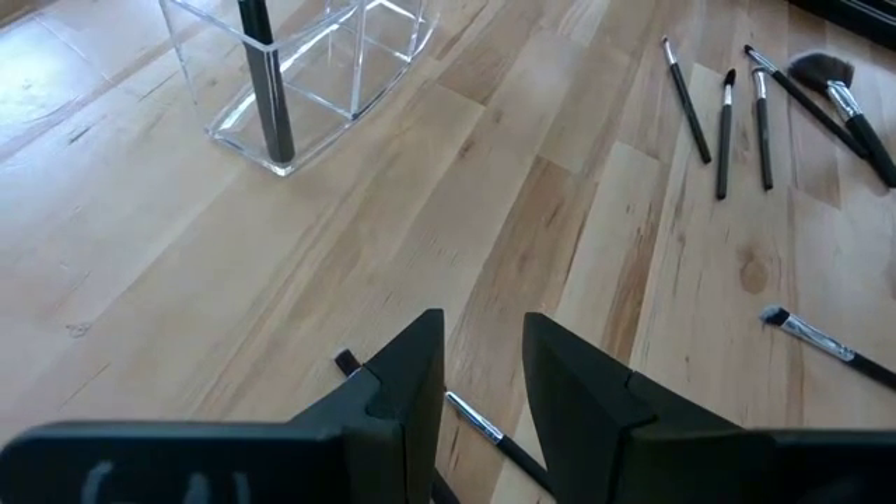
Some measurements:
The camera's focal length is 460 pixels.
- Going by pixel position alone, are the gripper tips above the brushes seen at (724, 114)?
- no
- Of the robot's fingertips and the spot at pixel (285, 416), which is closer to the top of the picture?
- the robot's fingertips
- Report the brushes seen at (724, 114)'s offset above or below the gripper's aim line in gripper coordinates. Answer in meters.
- 0.040 m up
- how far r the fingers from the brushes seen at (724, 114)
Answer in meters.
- about 0.347 m
